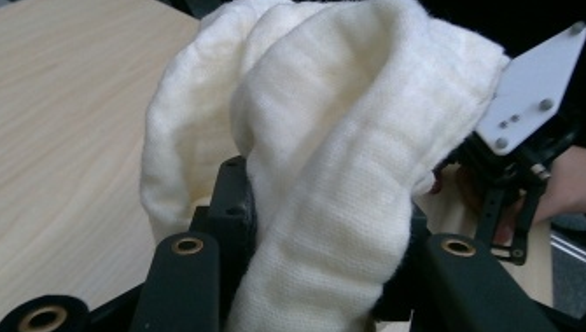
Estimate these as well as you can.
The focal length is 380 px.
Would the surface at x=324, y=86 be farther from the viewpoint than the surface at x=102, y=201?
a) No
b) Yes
a
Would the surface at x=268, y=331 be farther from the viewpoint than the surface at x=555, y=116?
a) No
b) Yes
a
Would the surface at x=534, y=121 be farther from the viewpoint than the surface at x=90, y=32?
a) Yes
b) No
b
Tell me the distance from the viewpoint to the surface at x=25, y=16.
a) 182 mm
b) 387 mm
b
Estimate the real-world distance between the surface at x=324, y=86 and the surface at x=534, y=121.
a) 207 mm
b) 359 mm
a
